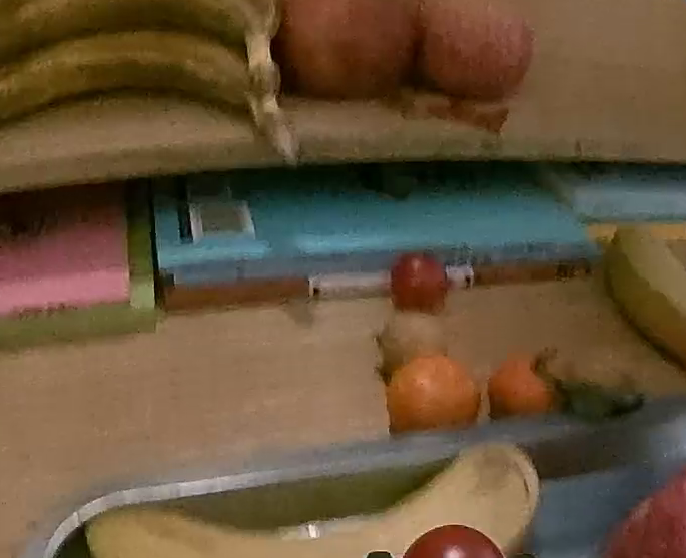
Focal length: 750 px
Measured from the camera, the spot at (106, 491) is 8.1 inches away.
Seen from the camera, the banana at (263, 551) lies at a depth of 6.9 inches.
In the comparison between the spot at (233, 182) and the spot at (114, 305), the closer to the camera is the spot at (114, 305).
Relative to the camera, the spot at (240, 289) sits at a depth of 12.7 inches.
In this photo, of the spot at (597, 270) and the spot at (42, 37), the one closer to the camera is the spot at (42, 37).
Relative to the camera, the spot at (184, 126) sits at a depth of 12.6 inches.
